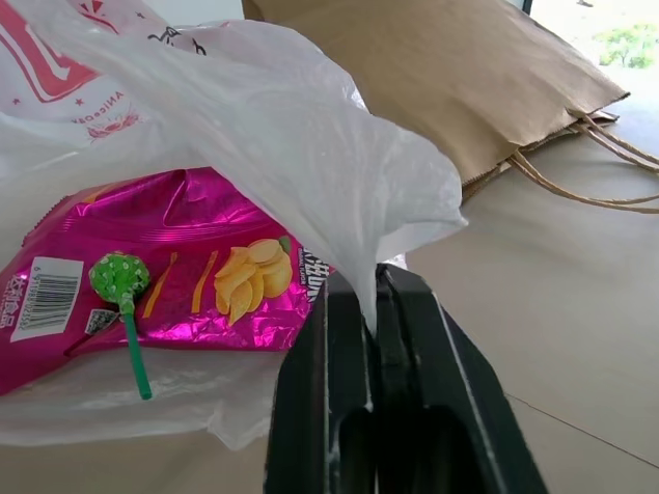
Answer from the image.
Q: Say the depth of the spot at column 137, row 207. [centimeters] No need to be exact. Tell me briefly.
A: The spot at column 137, row 207 lies at roughly 20cm from the camera.
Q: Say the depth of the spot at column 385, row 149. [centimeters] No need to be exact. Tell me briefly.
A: The spot at column 385, row 149 lies at roughly 10cm from the camera.
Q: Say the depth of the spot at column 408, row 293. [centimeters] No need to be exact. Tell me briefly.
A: The spot at column 408, row 293 lies at roughly 7cm from the camera.
